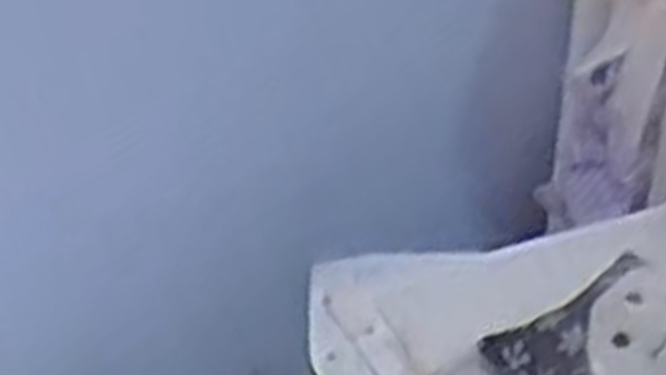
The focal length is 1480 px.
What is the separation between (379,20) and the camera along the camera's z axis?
34.30 inches

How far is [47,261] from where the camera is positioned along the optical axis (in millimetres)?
942

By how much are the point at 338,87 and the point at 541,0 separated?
137 mm

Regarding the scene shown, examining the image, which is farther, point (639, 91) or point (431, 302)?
point (639, 91)

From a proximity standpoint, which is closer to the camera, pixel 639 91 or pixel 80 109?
pixel 639 91

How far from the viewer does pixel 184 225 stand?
0.933m

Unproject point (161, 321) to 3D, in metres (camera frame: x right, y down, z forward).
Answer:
(-0.108, 0.085, 0.934)

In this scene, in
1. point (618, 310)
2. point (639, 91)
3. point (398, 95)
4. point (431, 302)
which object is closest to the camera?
point (618, 310)

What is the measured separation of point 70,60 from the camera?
0.921m

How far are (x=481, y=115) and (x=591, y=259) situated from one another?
17.9 centimetres

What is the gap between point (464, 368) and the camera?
672 millimetres

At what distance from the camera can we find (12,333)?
0.942 metres

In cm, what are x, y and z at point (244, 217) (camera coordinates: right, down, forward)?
(-5.5, 1.9, 92.5)

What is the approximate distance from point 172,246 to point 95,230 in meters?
0.051

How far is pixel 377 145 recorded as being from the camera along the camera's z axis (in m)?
0.893

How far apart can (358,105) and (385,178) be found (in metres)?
0.047

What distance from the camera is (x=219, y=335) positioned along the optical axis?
0.933m

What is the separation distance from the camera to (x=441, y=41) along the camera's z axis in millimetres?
859

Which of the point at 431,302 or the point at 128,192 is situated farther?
the point at 128,192

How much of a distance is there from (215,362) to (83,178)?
0.466ft

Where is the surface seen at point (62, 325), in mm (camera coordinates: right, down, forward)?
(-172, 88, 943)

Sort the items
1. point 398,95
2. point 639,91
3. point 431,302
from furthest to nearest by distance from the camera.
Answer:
point 398,95 → point 639,91 → point 431,302

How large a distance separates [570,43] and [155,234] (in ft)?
0.949
